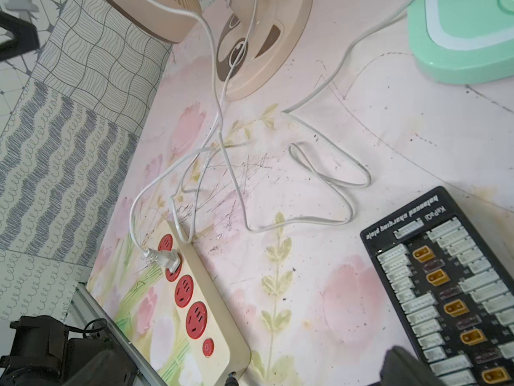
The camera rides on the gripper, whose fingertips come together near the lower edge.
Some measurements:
Distance from the claw tips to the black connector board at (483, 327) is estimated at 155mm.
The cream power strip at (198, 299) lies ahead of the gripper tips, along the gripper axis, by 187mm.
From the hand's current position, the cream power strip at (198, 299) is to the left.
